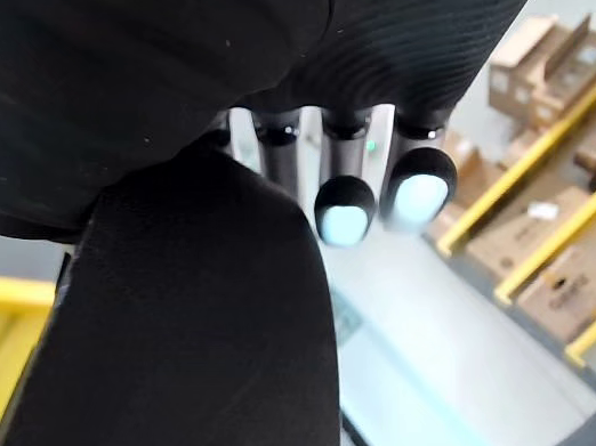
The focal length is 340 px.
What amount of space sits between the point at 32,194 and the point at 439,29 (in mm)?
79

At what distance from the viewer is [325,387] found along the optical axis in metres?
0.07

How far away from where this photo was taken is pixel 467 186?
155.7 cm

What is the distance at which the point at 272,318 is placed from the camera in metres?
0.07

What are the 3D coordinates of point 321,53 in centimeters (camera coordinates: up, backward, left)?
(3.3, -6.9, -0.4)

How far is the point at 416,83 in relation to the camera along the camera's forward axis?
82 mm

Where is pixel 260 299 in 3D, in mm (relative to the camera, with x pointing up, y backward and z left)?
(-16, -73, 8)

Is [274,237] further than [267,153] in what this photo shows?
No

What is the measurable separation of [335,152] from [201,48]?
8.0cm

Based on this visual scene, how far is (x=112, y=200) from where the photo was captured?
66 mm

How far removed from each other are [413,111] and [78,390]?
9.7 cm

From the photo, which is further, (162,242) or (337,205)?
(337,205)

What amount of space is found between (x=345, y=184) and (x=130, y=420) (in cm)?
9.4

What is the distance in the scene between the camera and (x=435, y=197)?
0.12 meters

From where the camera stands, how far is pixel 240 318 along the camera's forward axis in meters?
0.07

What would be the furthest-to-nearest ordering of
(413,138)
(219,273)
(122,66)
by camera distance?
(413,138) → (219,273) → (122,66)

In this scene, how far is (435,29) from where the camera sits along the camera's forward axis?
66 mm

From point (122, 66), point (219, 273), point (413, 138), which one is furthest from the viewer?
point (413, 138)

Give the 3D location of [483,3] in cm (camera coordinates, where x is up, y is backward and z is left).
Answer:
(3.9, -6.4, -3.3)

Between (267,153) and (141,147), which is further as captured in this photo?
(267,153)

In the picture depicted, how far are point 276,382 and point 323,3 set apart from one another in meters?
0.07

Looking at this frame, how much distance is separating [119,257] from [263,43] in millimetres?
43

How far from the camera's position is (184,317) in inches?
2.40
